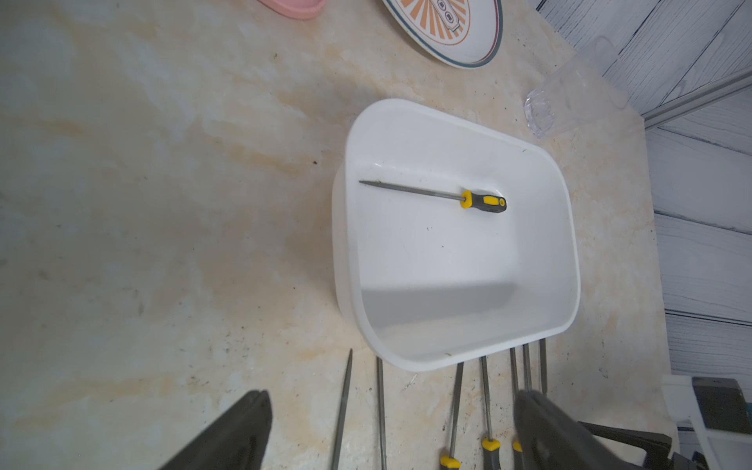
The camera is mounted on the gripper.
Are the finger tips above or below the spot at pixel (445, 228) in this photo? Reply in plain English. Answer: In the photo, the finger tips are below the spot at pixel (445, 228).
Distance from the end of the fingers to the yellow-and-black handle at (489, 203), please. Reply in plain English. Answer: The gap from the gripper tips to the yellow-and-black handle at (489, 203) is around 23.3 cm.
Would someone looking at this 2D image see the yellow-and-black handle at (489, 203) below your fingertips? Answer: No.
